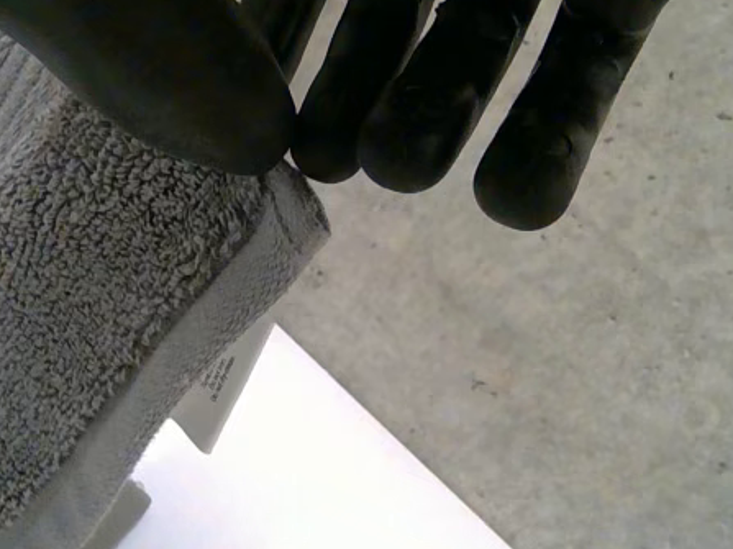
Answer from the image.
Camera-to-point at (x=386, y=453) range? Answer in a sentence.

In camera coordinates, the point at (x=386, y=453) has a depth of 0.674 m.

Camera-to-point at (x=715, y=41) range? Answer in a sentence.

In camera coordinates, the point at (x=715, y=41) has a depth of 0.571 m.

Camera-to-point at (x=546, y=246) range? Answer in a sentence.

In camera coordinates, the point at (x=546, y=246) has a depth of 0.639 m.

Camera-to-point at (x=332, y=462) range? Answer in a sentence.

In camera coordinates, the point at (x=332, y=462) has a depth of 0.603 m.

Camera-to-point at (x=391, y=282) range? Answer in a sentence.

In camera coordinates, the point at (x=391, y=282) has a depth of 0.686 m.

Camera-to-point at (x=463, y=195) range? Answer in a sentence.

In camera coordinates, the point at (x=463, y=195) has a depth of 0.651 m.

